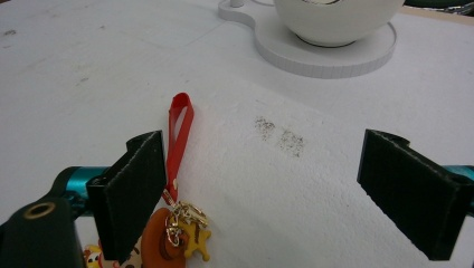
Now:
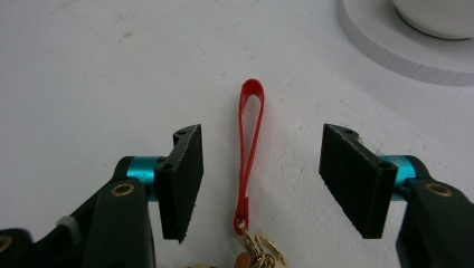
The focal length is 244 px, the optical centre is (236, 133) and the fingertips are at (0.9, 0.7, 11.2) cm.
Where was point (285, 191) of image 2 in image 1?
[211, 171]
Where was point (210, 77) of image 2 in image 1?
[152, 99]
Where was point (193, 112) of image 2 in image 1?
[137, 126]
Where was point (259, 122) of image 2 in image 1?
[189, 124]
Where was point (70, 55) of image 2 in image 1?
[34, 100]
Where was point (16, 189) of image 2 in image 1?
out of view
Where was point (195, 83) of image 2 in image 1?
[139, 105]
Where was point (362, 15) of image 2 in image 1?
[271, 39]
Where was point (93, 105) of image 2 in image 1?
[51, 133]
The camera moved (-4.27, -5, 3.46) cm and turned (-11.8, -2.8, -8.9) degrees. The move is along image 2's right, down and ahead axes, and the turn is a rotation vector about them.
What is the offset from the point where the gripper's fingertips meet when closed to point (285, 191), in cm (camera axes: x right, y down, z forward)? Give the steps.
In image 1: (211, 171)
Lens distortion: small
Corrected for the turn = (211, 171) rotated by (11.8, 2.8, 8.9) degrees = (222, 117)
Parallax in y = 117 − 191 = -74 px
Pixels from centre = 117 − 133 = -16 px
Depth = (focal length × move down − pixels from centre × move ahead) ÷ parallax = (244 × (-5) − (-16) × 3.46) ÷ (-74) = (-1220 − (-55.36)) ÷ (-74) = -1164.64 ÷ (-74) = 15.7 cm
Right of the camera = (x − centre x) × depth ÷ focal length = (285 − 236) × 15.7 ÷ 244 = 3.2 cm
Down from the camera = (y − centre y) × depth ÷ focal length = (191 − 133) × 15.7 ÷ 244 = 3.7 cm
From the fingertips = (right, down, depth) − fingertips = (3.2, 3.7, 15.7) − (0.9, 0.7, 11.2) = (2.3, 3.0, 4.5) cm
Would the fingertips close on that exact spot? no
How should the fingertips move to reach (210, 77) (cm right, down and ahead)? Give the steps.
In image 1: (152, 99)
Lens distortion: small
Corrected for the turn = (152, 99) rotated by (11.8, 2.8, 8.9) degrees = (171, 34)
Parallax in y = 34 − 77 = -43 px
Pixels from centre = 34 − 133 = -99 px
Depth = (focal length × move down − pixels from centre × move ahead) ÷ parallax = (244 × (-5) − (-99) × 3.46) ÷ (-43) = (-1220 − (-342.54)) ÷ (-43) = -877.46 ÷ (-43) = 20.4 cm
Right of the camera = (x − centre x) × depth ÷ focal length = (210 − 236) × 20.4 ÷ 244 = -2.2 cm
Down from the camera = (y − centre y) × depth ÷ focal length = (77 − 133) × 20.4 ÷ 244 = -4.7 cm
From the fingertips = (right, down, depth) − fingertips = (-2.2, -4.7, 20.4) − (0.9, 0.7, 11.2) = (-3.1, -5.4, 9.2) cm
Would the fingertips close on that exact spot? no
